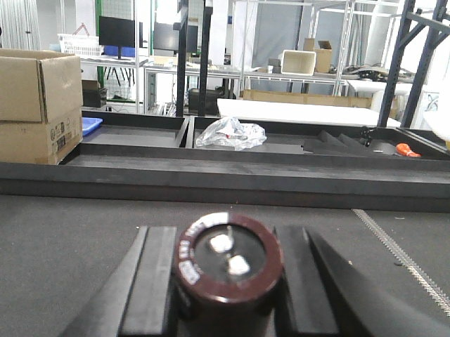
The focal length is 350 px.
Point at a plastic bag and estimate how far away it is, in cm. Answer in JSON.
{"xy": [231, 134], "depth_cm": 149.8}
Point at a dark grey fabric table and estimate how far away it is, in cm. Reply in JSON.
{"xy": [64, 239], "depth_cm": 62.7}
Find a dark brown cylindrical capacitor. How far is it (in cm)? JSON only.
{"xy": [228, 256], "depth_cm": 8.8}
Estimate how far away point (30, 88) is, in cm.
71.7
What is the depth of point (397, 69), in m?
1.838
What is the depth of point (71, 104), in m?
0.905
